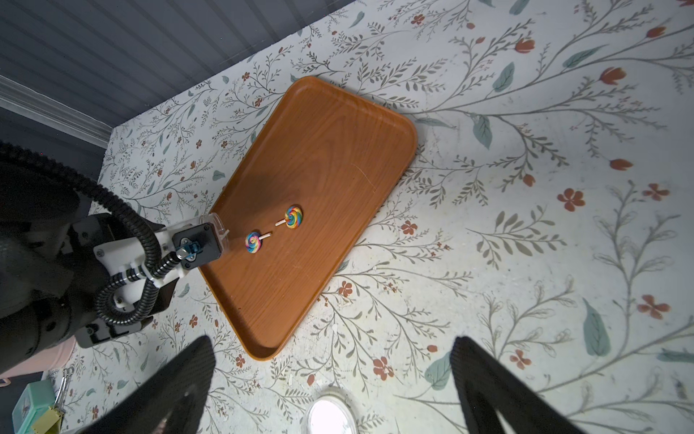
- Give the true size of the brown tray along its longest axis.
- About 30.7 cm.
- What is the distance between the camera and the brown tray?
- About 30.7 cm.
